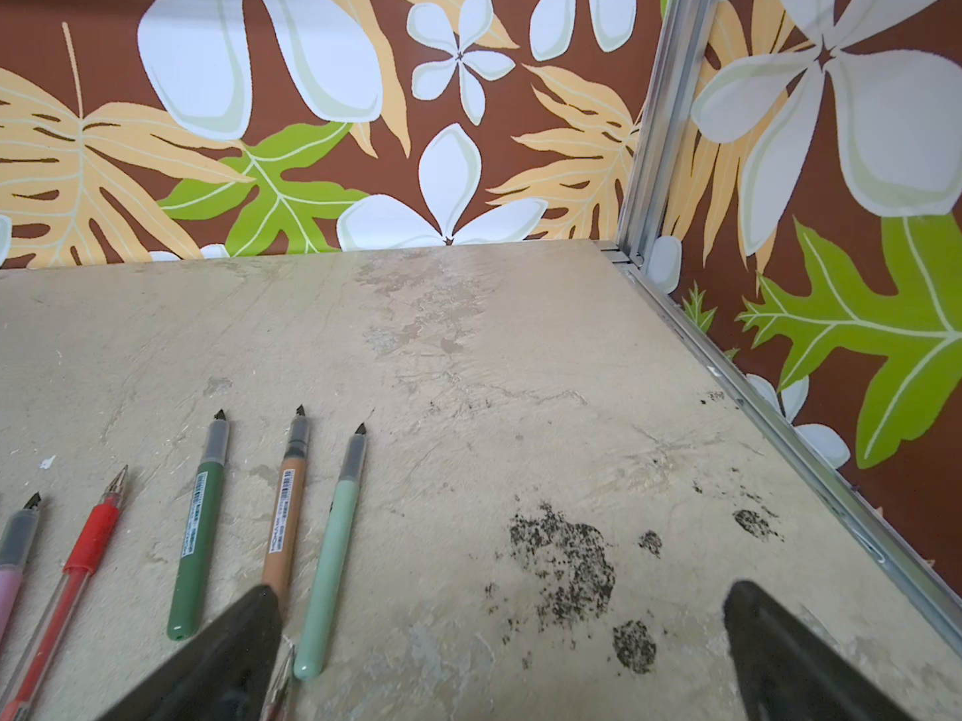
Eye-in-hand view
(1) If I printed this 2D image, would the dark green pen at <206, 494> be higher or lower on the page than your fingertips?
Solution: Higher.
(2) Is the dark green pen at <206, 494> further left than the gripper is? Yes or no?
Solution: Yes.
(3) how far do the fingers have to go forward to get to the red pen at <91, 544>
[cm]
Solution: 7.7cm.
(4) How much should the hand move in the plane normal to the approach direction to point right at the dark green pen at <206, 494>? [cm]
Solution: 14.2cm to the left and 6.4cm down.
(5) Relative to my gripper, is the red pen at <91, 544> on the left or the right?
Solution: Left.
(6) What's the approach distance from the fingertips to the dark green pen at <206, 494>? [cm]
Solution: 10.2cm.
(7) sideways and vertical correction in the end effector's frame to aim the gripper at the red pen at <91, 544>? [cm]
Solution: 18.0cm to the left and 6.9cm down.
